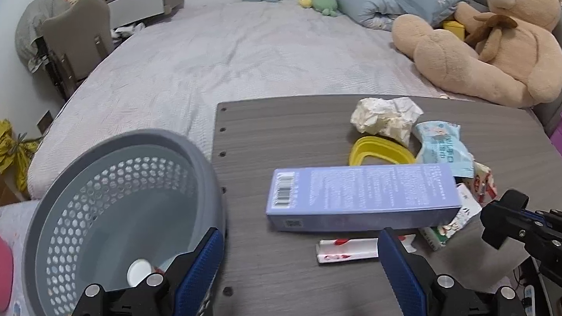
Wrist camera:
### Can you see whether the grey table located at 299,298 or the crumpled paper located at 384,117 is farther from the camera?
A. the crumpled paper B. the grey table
A

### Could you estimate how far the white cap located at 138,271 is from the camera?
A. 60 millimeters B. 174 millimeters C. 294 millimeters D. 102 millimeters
C

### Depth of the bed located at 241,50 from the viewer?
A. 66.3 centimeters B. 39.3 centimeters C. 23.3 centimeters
A

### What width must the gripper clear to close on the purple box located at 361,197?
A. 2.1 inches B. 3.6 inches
A

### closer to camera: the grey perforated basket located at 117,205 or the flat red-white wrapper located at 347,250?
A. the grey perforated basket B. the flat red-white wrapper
B

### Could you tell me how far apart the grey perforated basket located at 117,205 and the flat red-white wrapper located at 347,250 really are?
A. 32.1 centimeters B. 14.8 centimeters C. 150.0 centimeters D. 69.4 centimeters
A

